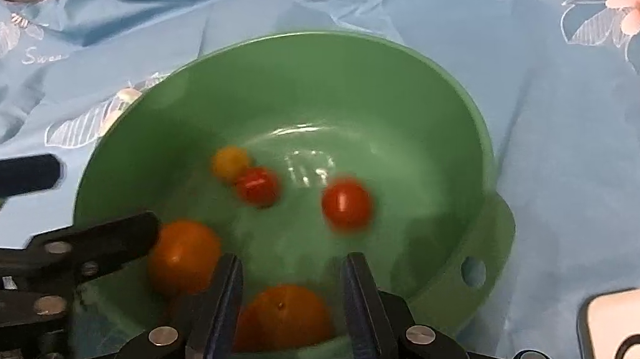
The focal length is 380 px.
Any idea how wide the bright red tomato @ [346, 203] is? I'd put it at 1.1 inches.
Given the small yellow fruit @ [229, 161] and the bright red tomato @ [346, 203], return the one farther from the camera. Farther: the small yellow fruit
What is the depth value of the green bowl? It's about 10.3 inches away.
